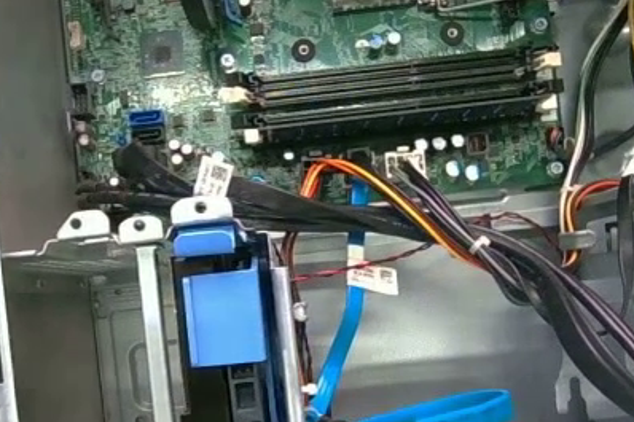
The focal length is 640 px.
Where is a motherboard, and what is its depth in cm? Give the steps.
Position in the image: (263, 39)
Opposite edges: (67, 49), (553, 49)
Span in the image = 553 - 67 = 486 px
Actual span ≈ 24.1 cm
Depth = focal length * actual span / span in the image = 640 * 24.1 / 486 = 31.7 cm
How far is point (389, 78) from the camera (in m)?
0.31
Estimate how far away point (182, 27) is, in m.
0.32
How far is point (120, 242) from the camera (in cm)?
18.2
